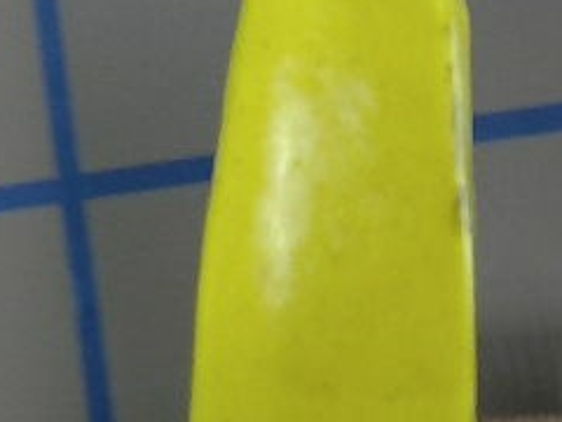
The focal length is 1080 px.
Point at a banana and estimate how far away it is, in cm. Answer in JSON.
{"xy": [331, 418], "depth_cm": 11.2}
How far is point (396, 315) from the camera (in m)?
0.11
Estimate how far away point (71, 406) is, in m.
0.41
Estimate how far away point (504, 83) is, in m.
0.39
